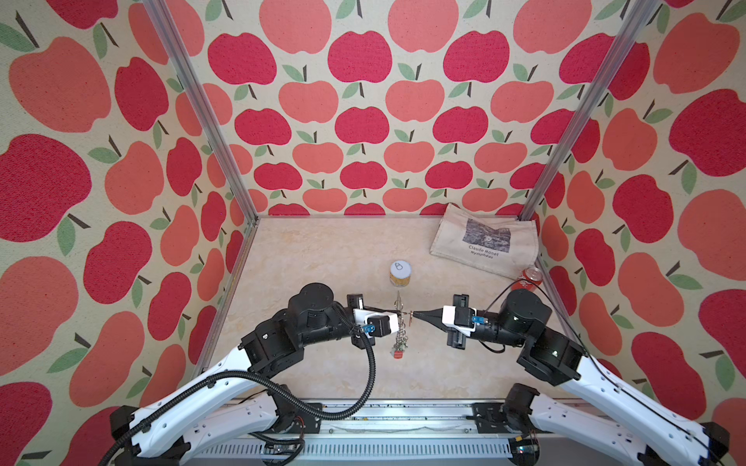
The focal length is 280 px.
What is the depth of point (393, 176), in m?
1.134
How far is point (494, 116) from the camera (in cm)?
96.1
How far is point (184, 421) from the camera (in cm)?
42.2
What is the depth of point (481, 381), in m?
0.816
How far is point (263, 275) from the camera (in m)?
1.054
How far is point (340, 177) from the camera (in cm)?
113.9
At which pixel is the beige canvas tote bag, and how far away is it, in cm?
(506, 246), 101.9 cm
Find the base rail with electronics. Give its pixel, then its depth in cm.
(320, 432), 74.3 cm
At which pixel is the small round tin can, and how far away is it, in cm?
(400, 271), 99.5 cm
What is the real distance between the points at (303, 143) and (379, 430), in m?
0.935
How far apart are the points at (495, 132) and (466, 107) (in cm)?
14.4
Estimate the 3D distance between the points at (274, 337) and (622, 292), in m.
0.894
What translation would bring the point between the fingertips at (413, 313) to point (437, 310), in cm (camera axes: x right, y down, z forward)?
4.3, -1.3, -2.0
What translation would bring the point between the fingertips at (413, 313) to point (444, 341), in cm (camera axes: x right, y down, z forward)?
6.1, 5.5, -0.4
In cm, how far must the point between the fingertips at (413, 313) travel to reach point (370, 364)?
17.2
